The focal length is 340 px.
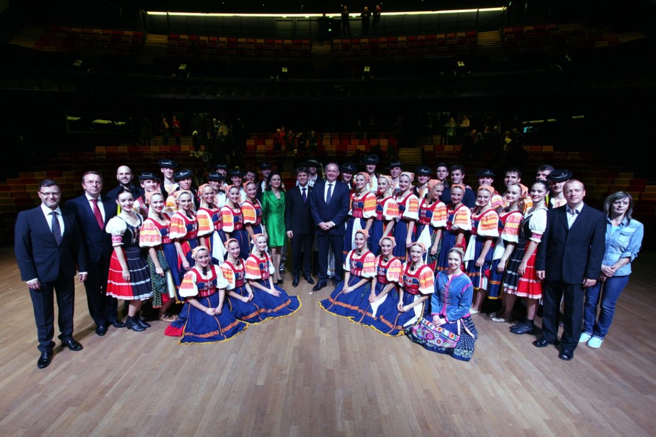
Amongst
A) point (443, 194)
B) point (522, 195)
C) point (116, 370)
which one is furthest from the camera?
point (443, 194)

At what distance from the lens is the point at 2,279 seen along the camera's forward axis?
5.29 meters

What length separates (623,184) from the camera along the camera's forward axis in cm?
870

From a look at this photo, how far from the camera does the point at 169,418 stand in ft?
8.12

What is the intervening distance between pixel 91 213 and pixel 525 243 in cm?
438

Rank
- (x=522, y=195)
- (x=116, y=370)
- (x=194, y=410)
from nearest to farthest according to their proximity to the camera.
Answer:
(x=194, y=410), (x=116, y=370), (x=522, y=195)

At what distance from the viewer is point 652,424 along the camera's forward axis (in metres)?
2.44

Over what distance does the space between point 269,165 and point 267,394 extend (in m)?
3.30

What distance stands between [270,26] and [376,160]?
1625 centimetres

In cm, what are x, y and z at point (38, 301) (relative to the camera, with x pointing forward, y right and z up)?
(300, -258, -74)

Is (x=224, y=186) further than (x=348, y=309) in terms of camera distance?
Yes

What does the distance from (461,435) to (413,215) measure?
2331mm

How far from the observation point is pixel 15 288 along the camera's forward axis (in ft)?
16.2

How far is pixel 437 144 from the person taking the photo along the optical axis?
14305 millimetres

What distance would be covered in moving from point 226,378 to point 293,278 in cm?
228

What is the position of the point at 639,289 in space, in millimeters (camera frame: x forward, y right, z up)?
(4945, 4587, -1046)

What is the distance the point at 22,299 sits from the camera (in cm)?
457

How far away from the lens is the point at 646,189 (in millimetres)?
8289

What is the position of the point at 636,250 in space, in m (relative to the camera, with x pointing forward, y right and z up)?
(3.18, 2.92, -0.30)

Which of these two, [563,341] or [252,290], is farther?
[252,290]

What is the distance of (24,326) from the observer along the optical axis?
150 inches

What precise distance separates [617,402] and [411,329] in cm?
168

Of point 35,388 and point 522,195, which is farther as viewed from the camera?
point 522,195
